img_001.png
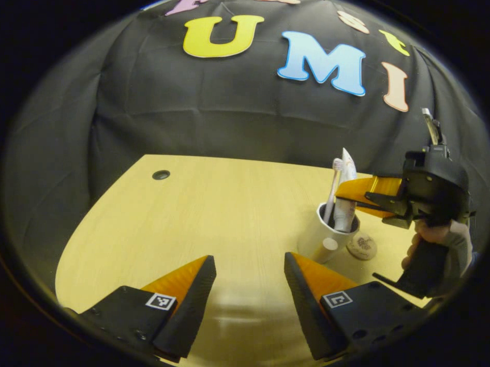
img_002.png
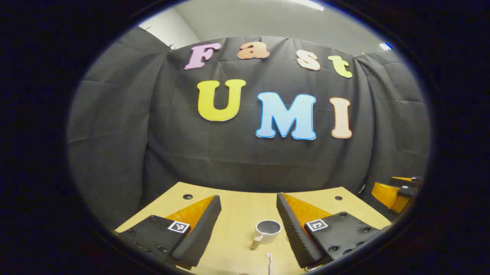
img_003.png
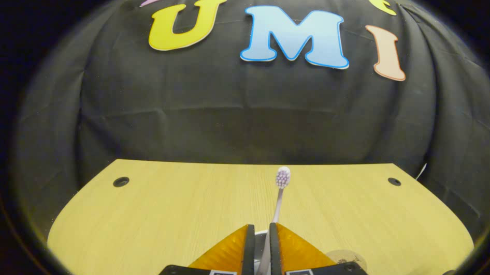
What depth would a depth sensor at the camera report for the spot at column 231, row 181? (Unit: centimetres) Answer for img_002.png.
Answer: 82.0 cm
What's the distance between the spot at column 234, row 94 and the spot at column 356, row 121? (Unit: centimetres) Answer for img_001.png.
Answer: 67.5 cm
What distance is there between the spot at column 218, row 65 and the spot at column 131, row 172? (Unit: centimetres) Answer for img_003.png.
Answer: 59.5 cm
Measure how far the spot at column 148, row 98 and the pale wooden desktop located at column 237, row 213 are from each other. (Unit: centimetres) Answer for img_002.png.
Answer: 124.0 cm
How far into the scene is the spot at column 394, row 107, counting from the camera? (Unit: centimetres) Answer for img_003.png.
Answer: 63.5 cm
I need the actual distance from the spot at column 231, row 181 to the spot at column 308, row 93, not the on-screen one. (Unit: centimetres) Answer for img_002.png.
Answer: 96.1 cm
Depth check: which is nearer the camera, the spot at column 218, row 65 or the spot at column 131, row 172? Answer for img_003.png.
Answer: the spot at column 131, row 172
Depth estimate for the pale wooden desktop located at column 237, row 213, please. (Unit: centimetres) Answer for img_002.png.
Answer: 44.2 cm
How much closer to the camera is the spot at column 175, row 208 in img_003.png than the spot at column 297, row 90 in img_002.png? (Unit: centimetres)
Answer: 49.4 cm
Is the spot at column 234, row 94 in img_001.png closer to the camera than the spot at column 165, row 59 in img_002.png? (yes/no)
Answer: yes
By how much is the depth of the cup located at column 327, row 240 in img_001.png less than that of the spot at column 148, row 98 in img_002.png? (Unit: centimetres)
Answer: 59.5 cm
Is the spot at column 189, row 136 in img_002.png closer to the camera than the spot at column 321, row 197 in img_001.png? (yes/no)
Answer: no
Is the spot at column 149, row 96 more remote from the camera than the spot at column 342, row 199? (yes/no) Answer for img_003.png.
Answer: yes
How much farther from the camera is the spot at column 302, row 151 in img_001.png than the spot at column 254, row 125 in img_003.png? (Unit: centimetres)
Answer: 11.7 cm
